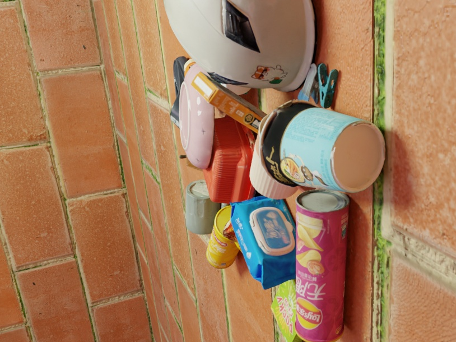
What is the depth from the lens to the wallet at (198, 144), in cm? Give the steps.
Edge pixels: (200, 122), (197, 168)
True size across the view ≈ 9.6 cm
Size in pixels = √((200 − 197)² + (168 − 122)²) = 46 px
Focal length ≈ 510 px
Depth = focal length × true size / size in pixels = 510 × 9.6 / 46 = 106.4 cm
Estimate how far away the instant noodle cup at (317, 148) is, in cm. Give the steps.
Edge pixels: (254, 148), (385, 148)
True size across the view ≈ 15.1 cm
Size in pixels = 385 − 254 = 131 px
Depth = focal length × true size / size in pixels = 510 × 15.1 / 131 = 58.8 cm
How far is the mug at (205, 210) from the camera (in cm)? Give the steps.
Edge pixels: (203, 179), (201, 234)
True size across the view ≈ 12.8 cm
Size in pixels = √((203 − 201)² + (234 − 179)²) = 55 px
Depth = focal length × true size / size in pixels = 510 × 12.8 / 55 = 118.7 cm
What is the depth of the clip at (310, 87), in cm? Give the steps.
Edge pixels: (313, 63), (317, 105)
True size across the view ≈ 5.5 cm
Size in pixels = √((317 − 313)² + (105 − 63)²) = 42 px
Depth = focal length × true size / size in pixels = 510 × 5.5 / 42 = 66.8 cm
